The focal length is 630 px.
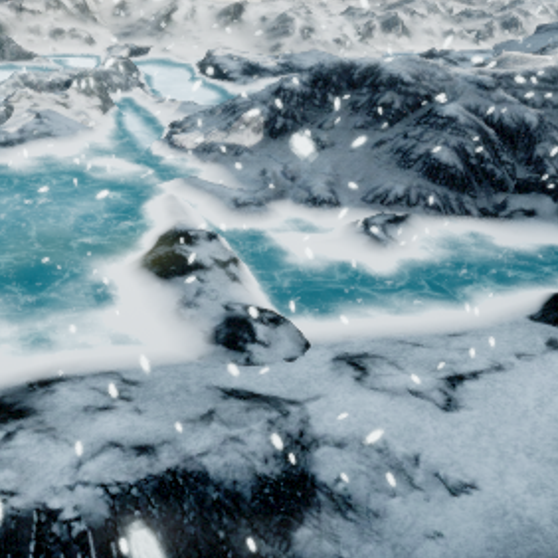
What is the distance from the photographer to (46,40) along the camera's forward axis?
18.4 m

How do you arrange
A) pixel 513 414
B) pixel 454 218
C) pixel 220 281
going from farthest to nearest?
1. pixel 454 218
2. pixel 220 281
3. pixel 513 414

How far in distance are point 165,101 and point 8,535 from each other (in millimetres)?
12075

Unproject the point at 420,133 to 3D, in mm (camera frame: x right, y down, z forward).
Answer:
(2056, -2180, 11085)

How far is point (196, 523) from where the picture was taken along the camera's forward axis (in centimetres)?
380

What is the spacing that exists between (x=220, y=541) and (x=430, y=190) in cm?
755

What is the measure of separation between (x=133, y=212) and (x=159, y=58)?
1109 centimetres

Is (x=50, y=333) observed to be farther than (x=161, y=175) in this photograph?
No

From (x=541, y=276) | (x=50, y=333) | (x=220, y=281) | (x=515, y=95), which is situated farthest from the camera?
(x=515, y=95)

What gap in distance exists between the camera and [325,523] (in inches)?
160

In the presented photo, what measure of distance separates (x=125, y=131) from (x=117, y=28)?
9379 millimetres

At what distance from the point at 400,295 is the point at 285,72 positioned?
37.8 ft

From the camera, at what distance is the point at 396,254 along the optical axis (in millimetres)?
8888

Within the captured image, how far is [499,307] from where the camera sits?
314 inches

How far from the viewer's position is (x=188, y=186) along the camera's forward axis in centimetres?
992

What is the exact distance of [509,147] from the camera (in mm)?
11197

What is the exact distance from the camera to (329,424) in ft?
16.2

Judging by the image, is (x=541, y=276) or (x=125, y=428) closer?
(x=125, y=428)

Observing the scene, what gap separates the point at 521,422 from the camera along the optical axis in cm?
540

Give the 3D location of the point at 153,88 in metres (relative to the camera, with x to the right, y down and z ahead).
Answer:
(-3.24, -4.68, 16.28)

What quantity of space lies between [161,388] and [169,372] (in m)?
0.41

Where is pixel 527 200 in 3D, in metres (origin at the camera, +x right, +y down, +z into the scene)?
(3.47, -1.04, 10.59)

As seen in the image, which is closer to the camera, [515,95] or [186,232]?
[186,232]
